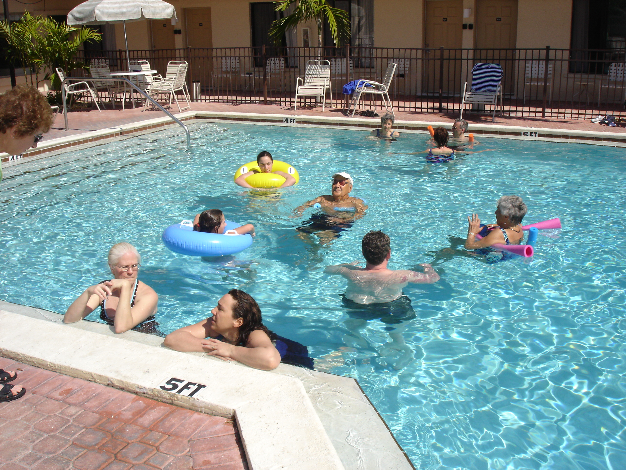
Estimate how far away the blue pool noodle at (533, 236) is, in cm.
552.0
